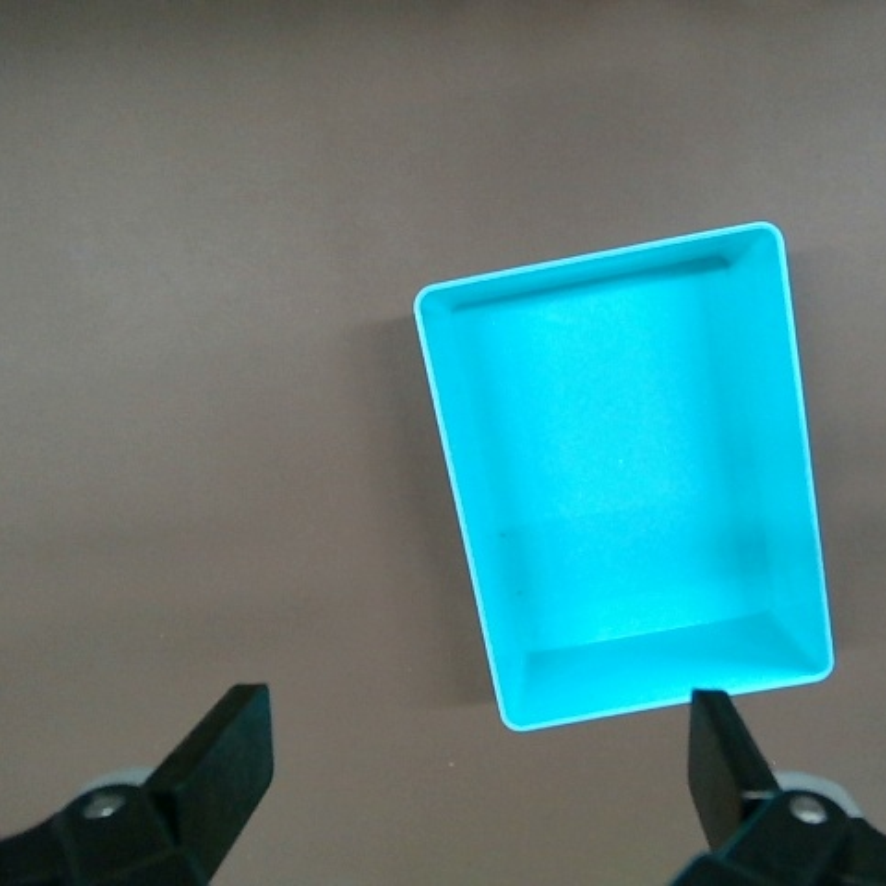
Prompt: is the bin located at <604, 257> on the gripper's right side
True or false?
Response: true

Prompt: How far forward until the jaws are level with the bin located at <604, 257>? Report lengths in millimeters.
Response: The bin located at <604, 257>: 312 millimeters.

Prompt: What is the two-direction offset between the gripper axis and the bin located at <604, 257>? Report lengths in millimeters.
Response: You'd move 59 millimeters to the right and 145 millimeters up.

